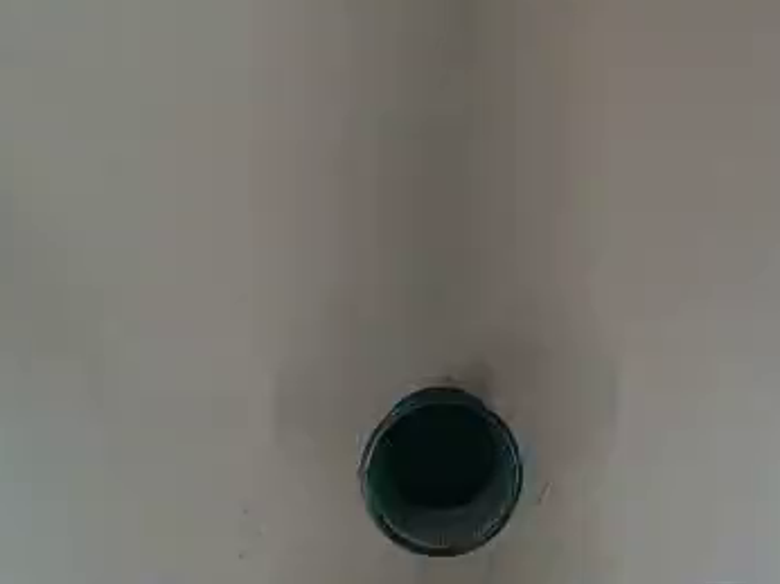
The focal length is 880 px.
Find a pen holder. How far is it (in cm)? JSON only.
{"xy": [442, 470], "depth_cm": 55.3}
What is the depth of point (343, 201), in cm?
58.2
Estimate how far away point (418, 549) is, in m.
0.480
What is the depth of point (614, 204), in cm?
59.1
